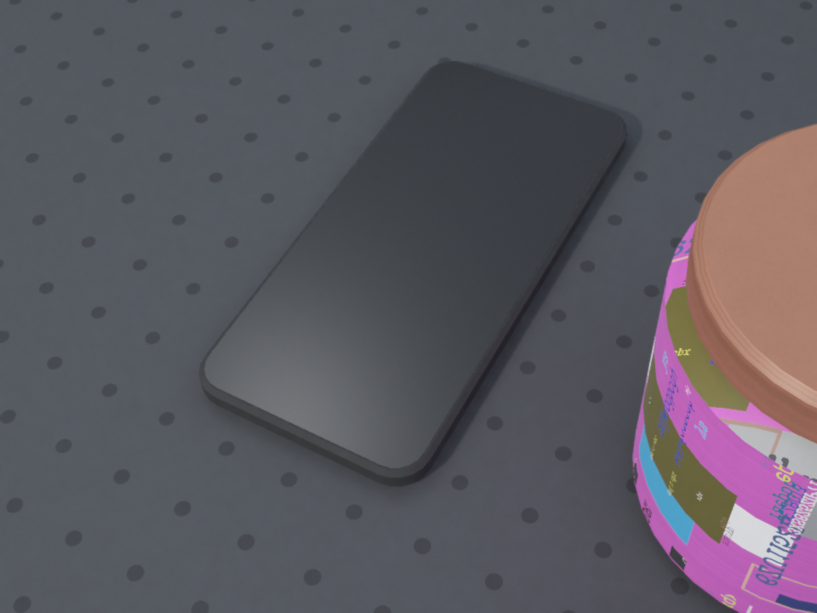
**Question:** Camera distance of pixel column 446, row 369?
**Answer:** Approximately 32.5cm.

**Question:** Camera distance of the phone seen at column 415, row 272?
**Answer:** Approximately 34.6cm.

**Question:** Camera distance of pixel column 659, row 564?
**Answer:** Approximately 29.5cm.

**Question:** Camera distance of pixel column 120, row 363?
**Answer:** Approximately 34.2cm.

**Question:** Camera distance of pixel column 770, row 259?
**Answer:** Approximately 23.1cm.

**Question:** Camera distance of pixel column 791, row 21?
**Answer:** Approximately 41.6cm.

